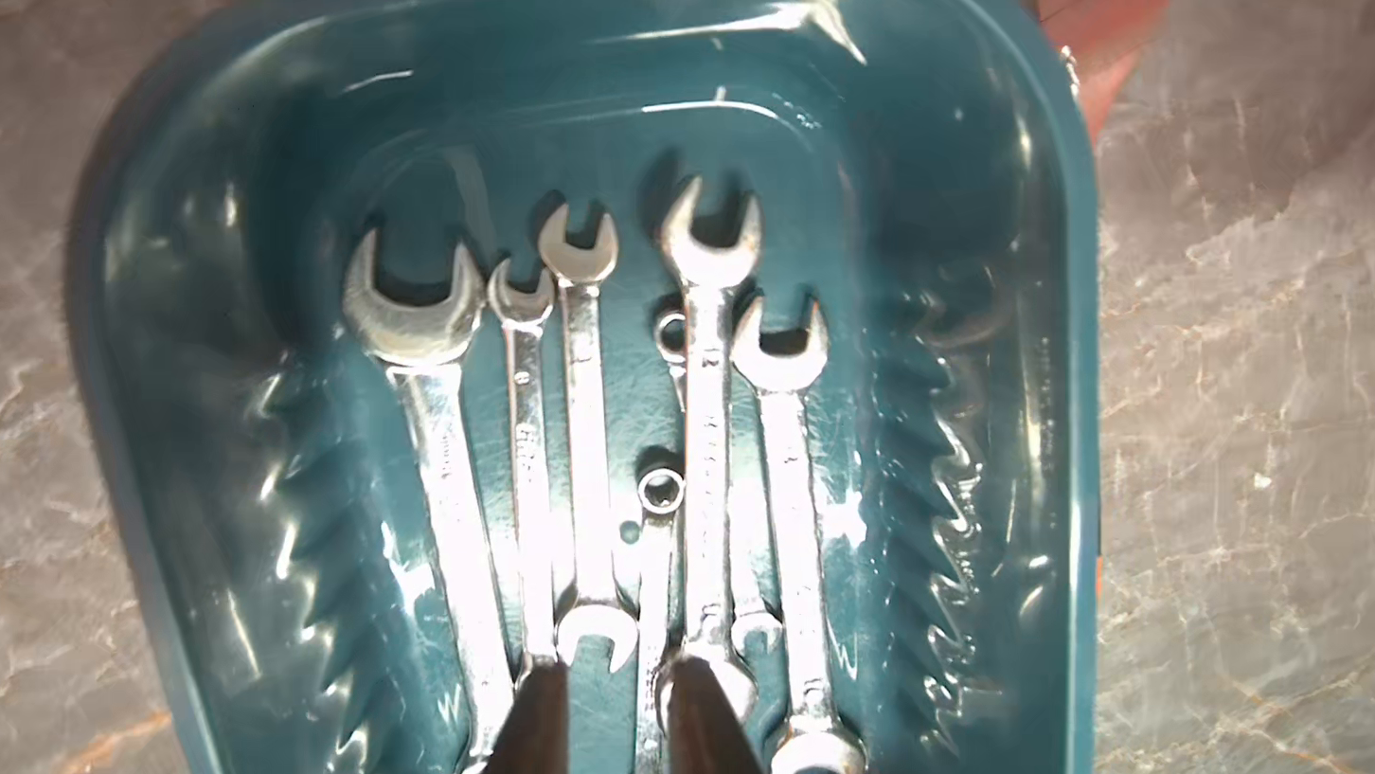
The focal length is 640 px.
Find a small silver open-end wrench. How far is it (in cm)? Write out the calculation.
Pixel: (522, 307)
Endpoints: (521, 290), (555, 627)
Apparent size = √((555 - 521)² + (627 - 290)²) = 339 px
Real size ≈ 9.1 cm
Depth = focal length · real size / apparent size = 640 · 9.1 / 339 = 17.2 cm
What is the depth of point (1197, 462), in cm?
18.7
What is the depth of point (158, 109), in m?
0.092
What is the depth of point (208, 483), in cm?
11.7
